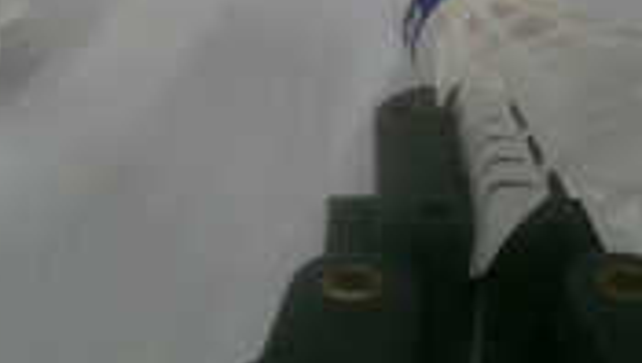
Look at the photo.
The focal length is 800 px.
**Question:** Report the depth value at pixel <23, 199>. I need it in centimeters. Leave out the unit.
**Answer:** 13.4

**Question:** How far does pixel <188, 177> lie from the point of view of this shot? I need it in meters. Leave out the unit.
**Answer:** 0.144

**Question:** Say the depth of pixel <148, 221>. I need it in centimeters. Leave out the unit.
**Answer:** 13.9

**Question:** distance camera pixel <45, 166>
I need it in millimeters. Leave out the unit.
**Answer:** 137

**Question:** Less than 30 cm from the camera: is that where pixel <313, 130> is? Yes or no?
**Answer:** yes

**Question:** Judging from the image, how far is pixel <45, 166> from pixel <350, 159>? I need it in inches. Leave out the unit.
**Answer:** 2.2

